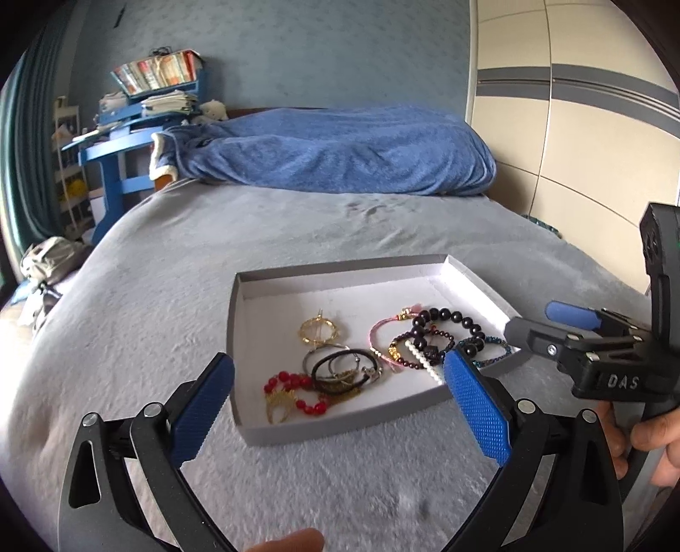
For the gold ornament @ (319, 331) versus the shallow grey tray @ (340, 429), closer to the camera is the shallow grey tray.
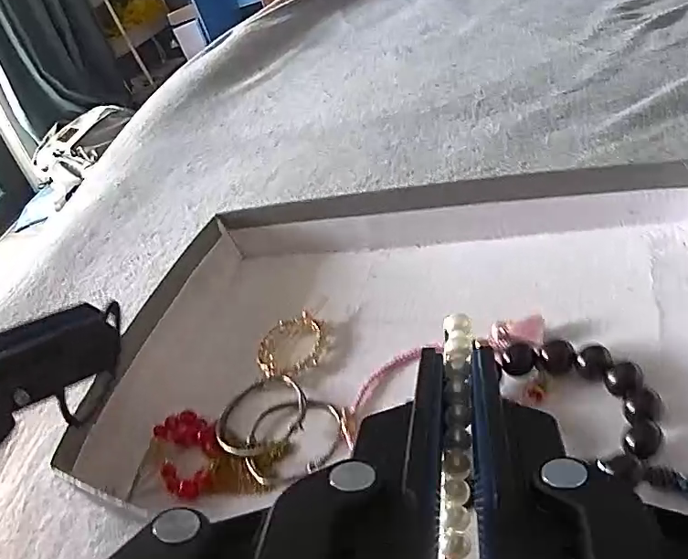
For the spot at (571, 74) versus the spot at (323, 33), closer to the camera is the spot at (571, 74).
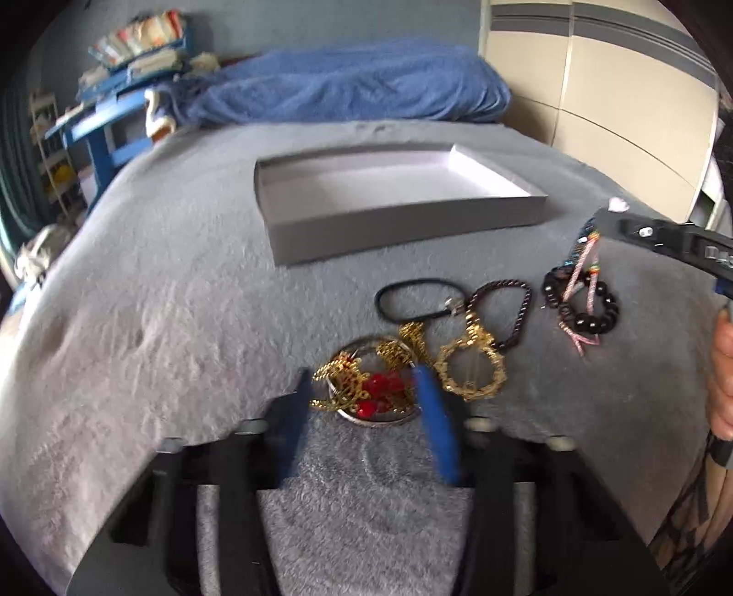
For the spot at (346, 193) versus the spot at (544, 400), closer to the camera is the spot at (544, 400).
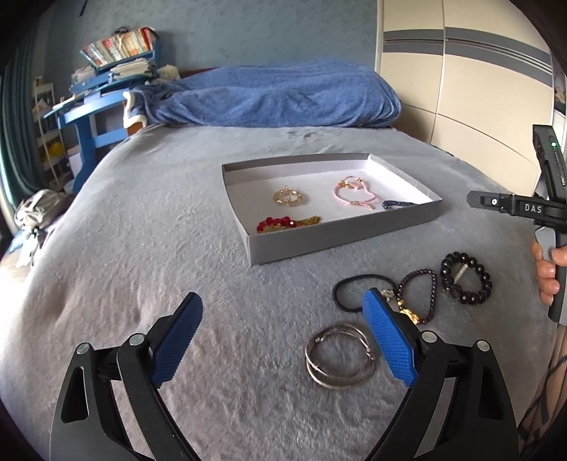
For the bed @ (160, 220) versus the tray @ (340, 234), closer to the camera is the tray.
